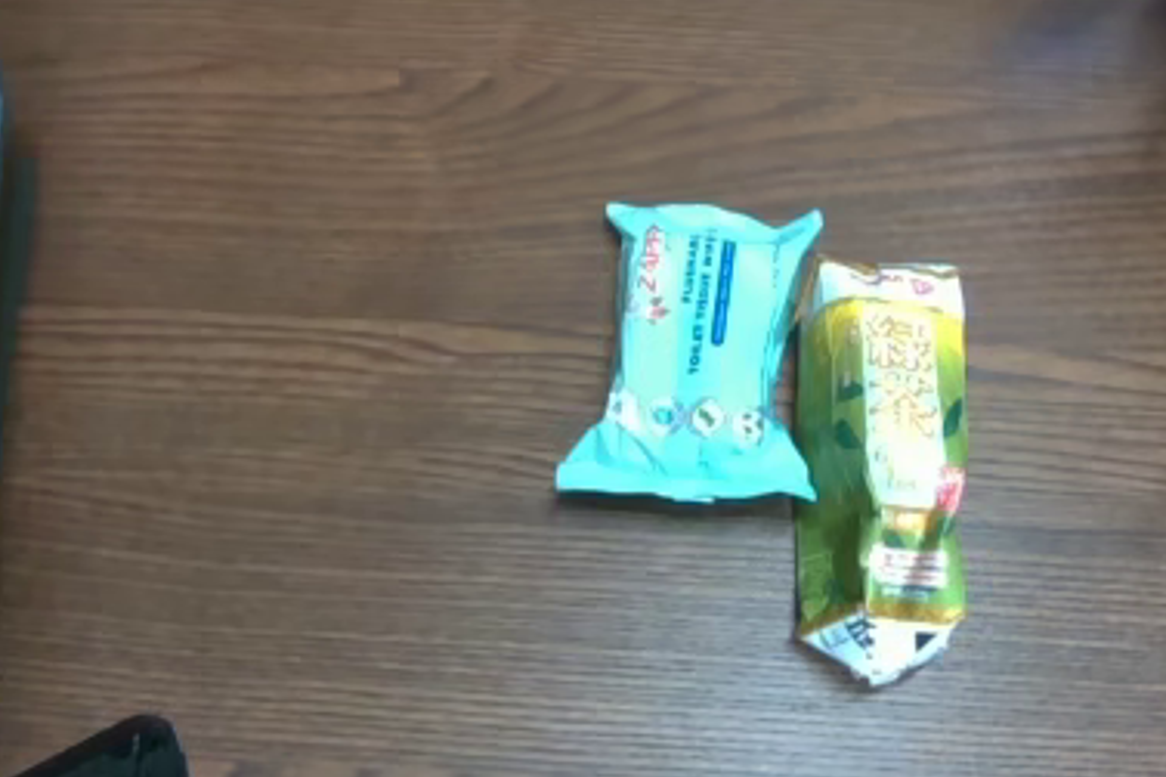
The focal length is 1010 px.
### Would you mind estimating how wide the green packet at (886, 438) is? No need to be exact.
around 5 cm

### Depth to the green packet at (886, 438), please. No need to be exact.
around 32 cm

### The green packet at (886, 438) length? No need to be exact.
around 14 cm

